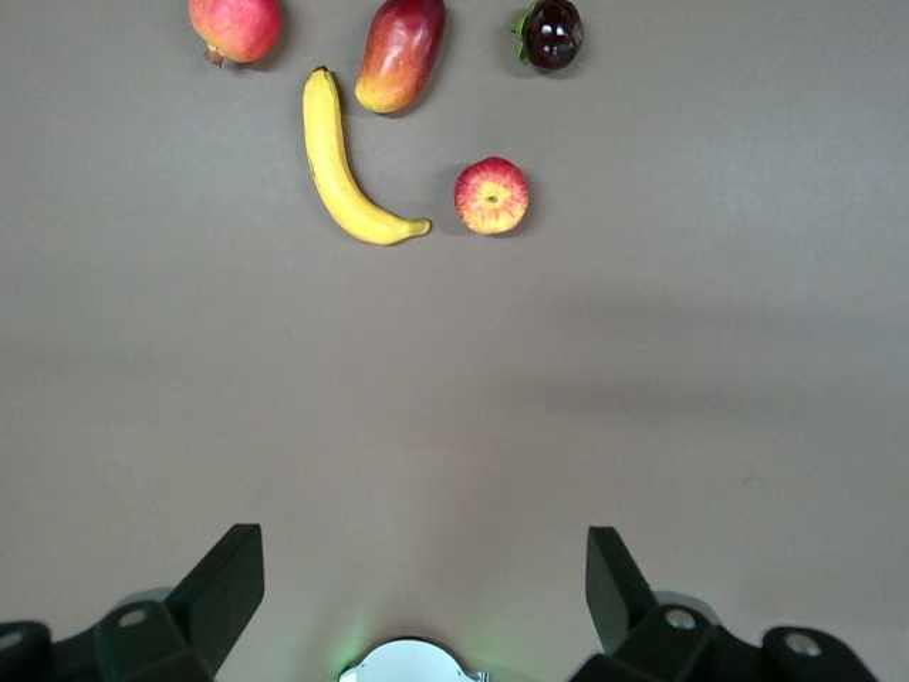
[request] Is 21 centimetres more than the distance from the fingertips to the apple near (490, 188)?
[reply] No
